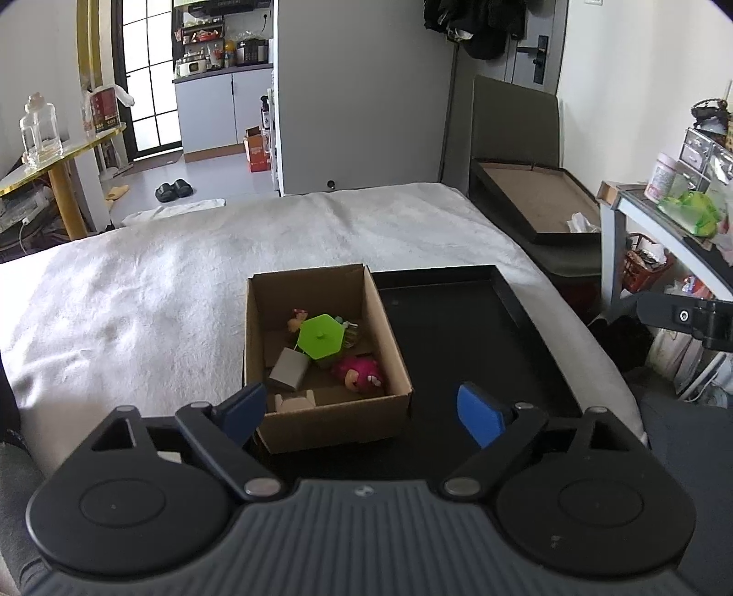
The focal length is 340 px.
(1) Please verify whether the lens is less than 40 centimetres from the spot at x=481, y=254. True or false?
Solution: False
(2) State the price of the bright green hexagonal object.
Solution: The photo doesn't show its price, so I can't tell.
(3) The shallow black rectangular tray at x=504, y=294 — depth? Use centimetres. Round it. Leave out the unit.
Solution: 51
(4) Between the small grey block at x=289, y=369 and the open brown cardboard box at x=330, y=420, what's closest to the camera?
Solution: open brown cardboard box
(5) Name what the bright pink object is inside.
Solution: An open cardboard box.
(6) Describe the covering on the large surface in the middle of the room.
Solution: A pale, off-white cloth.
